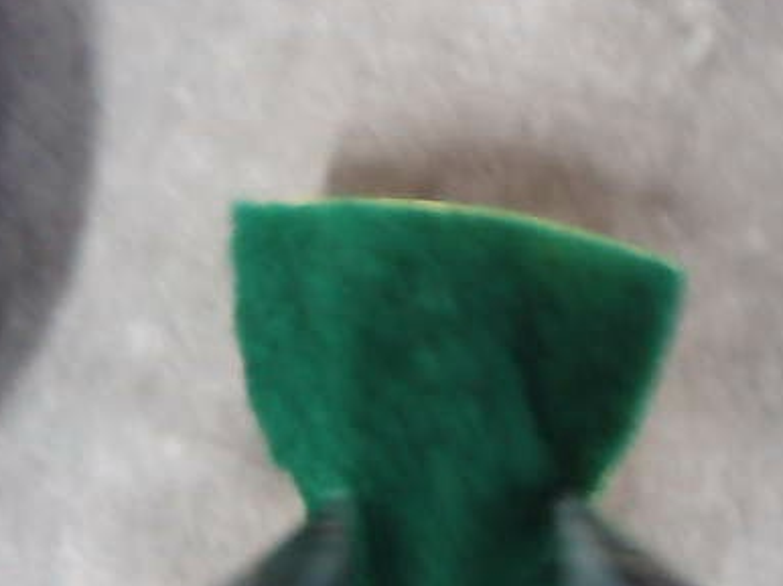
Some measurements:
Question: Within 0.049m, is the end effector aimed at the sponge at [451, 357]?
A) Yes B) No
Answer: A

